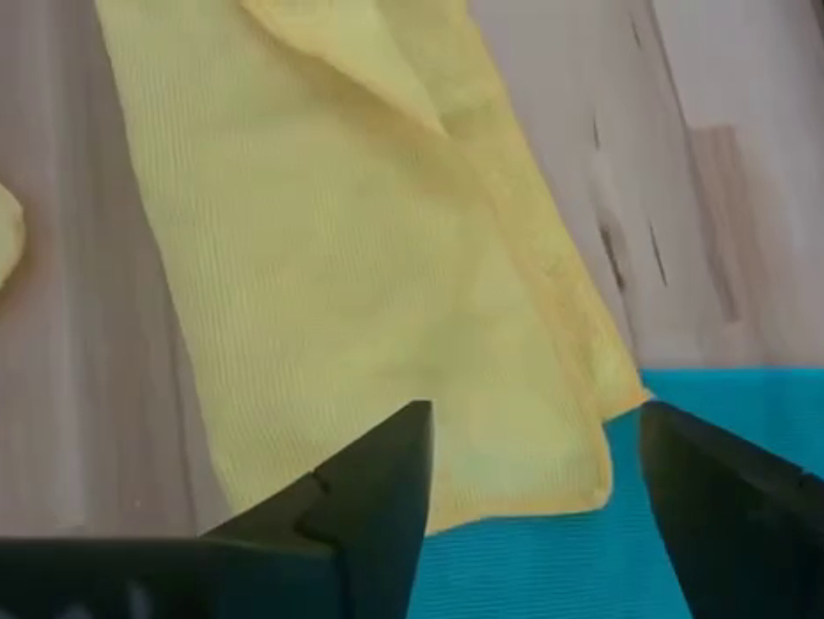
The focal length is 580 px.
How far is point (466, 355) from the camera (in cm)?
22.8
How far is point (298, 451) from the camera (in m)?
0.211
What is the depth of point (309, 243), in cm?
22.7
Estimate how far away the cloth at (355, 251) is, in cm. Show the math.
Real span ≈ 15.5 cm
Endpoints: (174, 300), (550, 199)
Span in pixels = √((550 - 174)² + (300 - 199)²) = 389 px
Depth = focal length · real span / span in pixels = 580 · 15.5 / 389 = 23.1 cm
